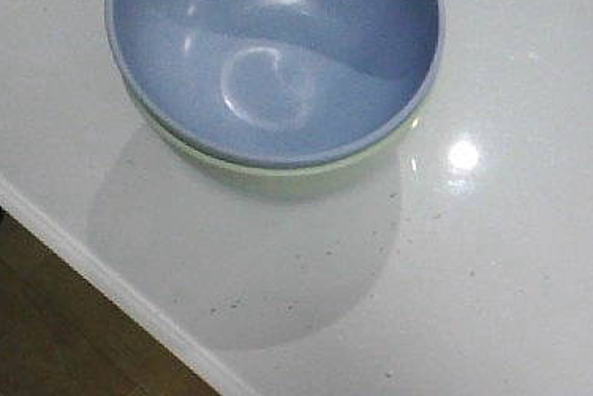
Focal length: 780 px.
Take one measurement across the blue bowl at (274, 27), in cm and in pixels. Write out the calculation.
True size ≈ 13.2 cm
Opposite edges: (108, 35), (440, 35)
Apparent size = 440 - 108 = 332 px
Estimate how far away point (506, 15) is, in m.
0.417
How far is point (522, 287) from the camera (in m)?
0.352
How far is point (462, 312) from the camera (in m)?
0.345
